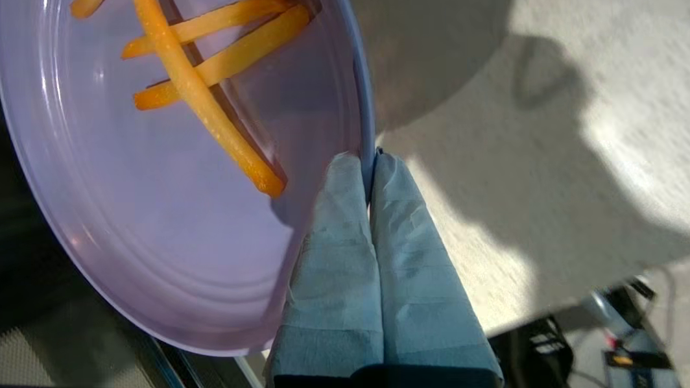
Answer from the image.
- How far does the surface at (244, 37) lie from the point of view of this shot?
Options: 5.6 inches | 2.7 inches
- 5.6 inches
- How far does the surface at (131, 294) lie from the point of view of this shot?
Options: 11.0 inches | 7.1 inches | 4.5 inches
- 7.1 inches
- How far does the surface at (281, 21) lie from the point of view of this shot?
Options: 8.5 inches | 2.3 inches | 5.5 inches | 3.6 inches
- 5.5 inches
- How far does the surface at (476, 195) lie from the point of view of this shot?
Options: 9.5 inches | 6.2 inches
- 9.5 inches
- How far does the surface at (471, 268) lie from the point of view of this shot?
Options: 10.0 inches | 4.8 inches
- 10.0 inches
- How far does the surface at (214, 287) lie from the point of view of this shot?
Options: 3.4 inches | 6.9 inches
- 6.9 inches
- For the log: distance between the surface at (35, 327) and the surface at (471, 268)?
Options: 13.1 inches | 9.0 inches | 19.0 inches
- 19.0 inches
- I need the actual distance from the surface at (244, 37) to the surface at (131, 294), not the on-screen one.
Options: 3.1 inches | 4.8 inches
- 4.8 inches
